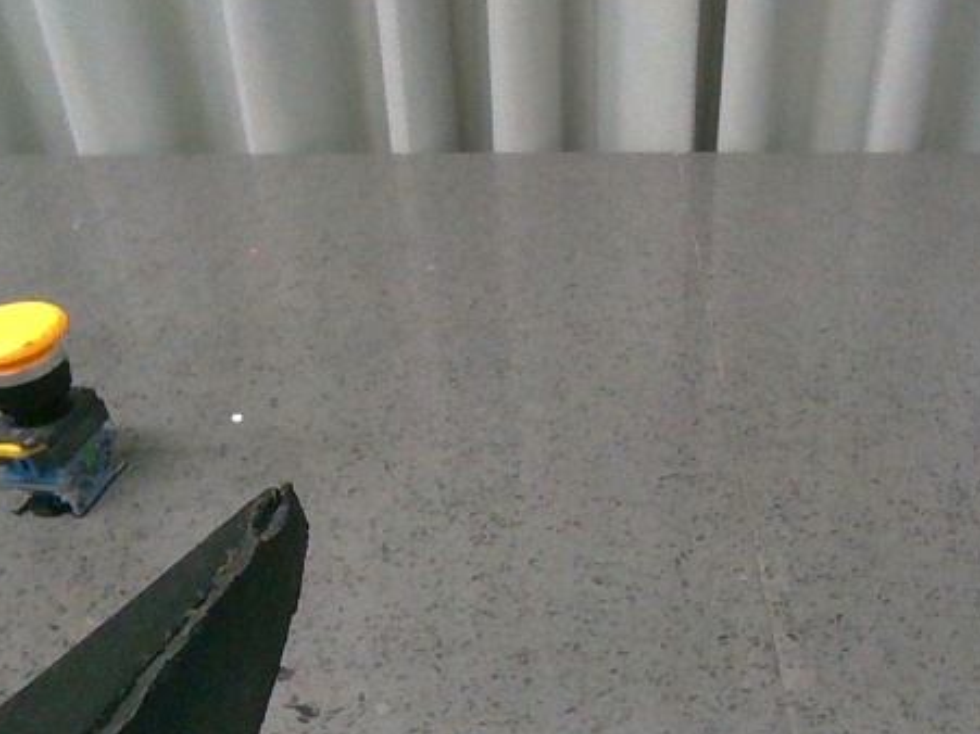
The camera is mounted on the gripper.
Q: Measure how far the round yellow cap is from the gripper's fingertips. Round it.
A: The round yellow cap lies roughly 11 in from the fingertips.
